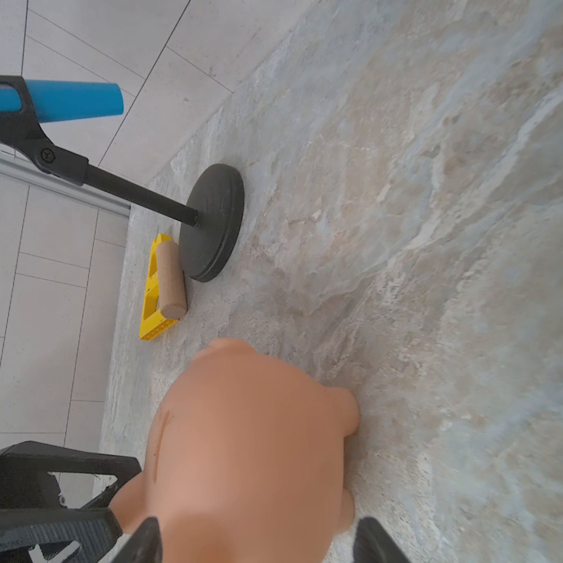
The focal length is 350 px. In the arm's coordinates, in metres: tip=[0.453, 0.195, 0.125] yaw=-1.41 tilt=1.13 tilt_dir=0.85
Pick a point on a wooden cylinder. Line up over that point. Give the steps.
Wooden cylinder: pixel (170, 281)
Where the gripper would land: (459, 503)
Offset right in the picture ~ -0.280 m
Offset up in the picture ~ 0.195 m
Picture right, in the arm's axes = (cos(yaw), sin(yaw)) = (cos(-1.41), sin(-1.41)) = (0.160, -0.987)
Picture up, in the arm's axes = (-sin(yaw), cos(yaw)) = (0.987, 0.160)
Move = offset right * picture right + offset up * picture up = -0.280 * (0.160, -0.987) + 0.195 * (0.987, 0.160) = (0.148, 0.308) m
New position = tip + move = (0.453, 0.195) + (0.148, 0.308) = (0.601, 0.503) m
Length of the move = sqrt(0.148**2 + 0.308**2) = 0.342 m
Lined up before moving (within 0.02 m)? 0.342 >= 0.02, so no
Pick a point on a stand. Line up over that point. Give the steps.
Stand: pixel (213, 223)
Where the gripper would land: (459, 503)
Offset right in the picture ~ -0.191 m
Offset up in the picture ~ 0.222 m
Picture right, in the arm's axes = (cos(yaw), sin(yaw)) = (cos(-1.41), sin(-1.41)) = (0.160, -0.987)
Picture up, in the arm's axes = (-sin(yaw), cos(yaw)) = (0.987, 0.160)
Move = offset right * picture right + offset up * picture up = -0.191 * (0.160, -0.987) + 0.222 * (0.987, 0.160) = (0.189, 0.224) m
New position = tip + move = (0.453, 0.195) + (0.189, 0.224) = (0.642, 0.419) m
Length of the move = sqrt(0.189**2 + 0.224**2) = 0.293 m
Lined up before moving (within 0.02 m)? 0.293 >= 0.02, so no
